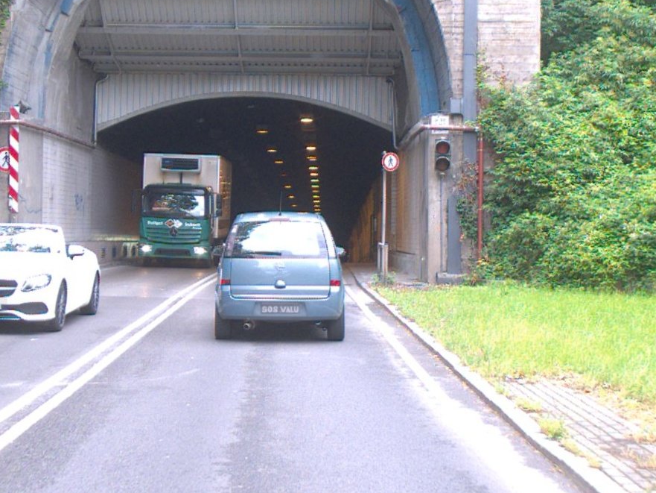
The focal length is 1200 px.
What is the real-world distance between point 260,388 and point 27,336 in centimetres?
543

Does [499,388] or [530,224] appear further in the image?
[530,224]

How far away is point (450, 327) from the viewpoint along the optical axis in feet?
50.3

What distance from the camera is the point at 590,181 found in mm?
26786

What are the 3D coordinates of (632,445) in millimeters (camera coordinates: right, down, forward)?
(2041, 1270, 8268)

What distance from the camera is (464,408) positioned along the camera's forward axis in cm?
1010

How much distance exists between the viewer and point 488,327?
1553cm

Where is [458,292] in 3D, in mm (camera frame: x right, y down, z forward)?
(2466, 830, 23071)

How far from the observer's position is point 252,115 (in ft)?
148

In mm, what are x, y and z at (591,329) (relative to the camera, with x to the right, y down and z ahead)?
(3269, 976, 15239)

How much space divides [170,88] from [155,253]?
16.7 ft

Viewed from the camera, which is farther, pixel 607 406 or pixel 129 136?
pixel 129 136

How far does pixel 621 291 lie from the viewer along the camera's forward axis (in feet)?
77.7

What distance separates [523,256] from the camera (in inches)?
1065

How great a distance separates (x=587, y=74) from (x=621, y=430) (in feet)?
67.3

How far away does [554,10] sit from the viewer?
32667 mm

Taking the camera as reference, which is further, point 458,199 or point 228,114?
point 228,114

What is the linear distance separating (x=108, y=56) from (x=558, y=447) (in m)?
30.1

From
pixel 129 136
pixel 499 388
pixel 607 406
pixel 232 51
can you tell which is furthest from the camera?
pixel 129 136

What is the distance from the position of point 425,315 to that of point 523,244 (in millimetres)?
9527

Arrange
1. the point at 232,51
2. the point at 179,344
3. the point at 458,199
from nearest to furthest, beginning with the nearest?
the point at 179,344 < the point at 458,199 < the point at 232,51

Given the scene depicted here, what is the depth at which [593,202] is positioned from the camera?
84.2ft

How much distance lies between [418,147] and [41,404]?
23.8 metres
